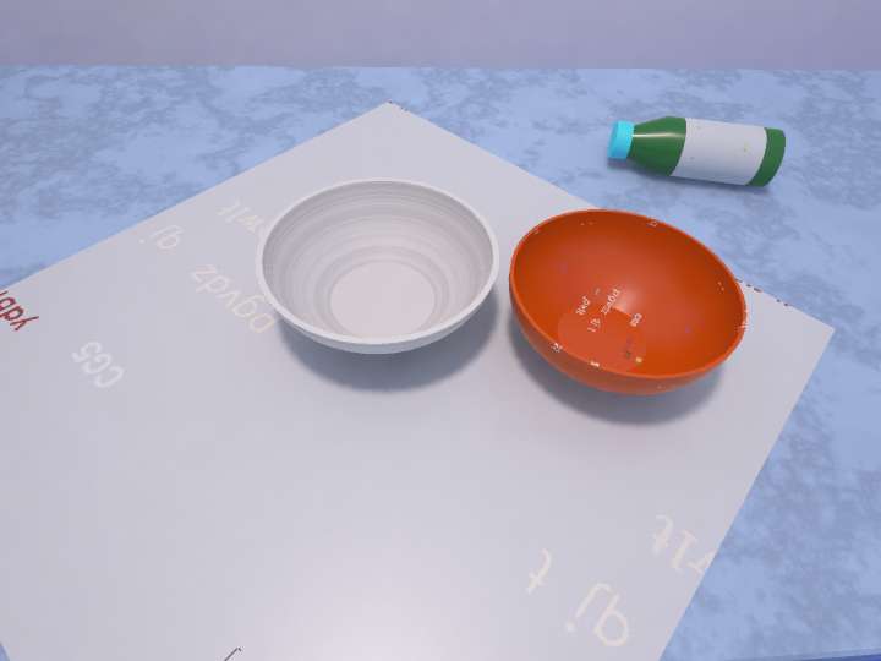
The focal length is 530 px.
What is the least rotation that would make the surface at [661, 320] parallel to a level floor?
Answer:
36°.
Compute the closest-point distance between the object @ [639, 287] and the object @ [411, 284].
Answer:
7 millimeters.
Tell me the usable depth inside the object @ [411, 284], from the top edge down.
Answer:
44 millimeters.
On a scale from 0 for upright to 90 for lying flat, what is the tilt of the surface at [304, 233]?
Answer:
33°.
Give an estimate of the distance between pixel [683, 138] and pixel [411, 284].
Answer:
261 millimeters.
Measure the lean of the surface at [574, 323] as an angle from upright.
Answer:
90°.
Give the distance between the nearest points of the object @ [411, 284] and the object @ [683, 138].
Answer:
179 millimeters.
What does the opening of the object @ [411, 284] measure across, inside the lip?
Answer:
137 millimeters.
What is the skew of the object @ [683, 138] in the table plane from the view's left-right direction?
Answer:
10°.
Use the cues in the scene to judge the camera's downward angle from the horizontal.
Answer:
51°.
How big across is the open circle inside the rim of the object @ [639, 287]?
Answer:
129 millimeters.
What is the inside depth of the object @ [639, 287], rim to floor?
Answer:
50 millimeters.
